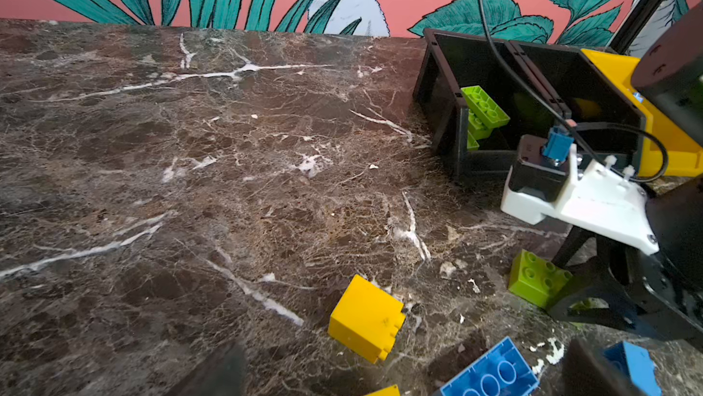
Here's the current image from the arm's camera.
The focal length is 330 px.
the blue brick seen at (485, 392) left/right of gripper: right
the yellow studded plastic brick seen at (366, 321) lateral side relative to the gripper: left
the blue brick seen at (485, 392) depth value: 207 mm
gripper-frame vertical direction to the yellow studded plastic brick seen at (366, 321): down
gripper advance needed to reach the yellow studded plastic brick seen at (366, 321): 85 mm
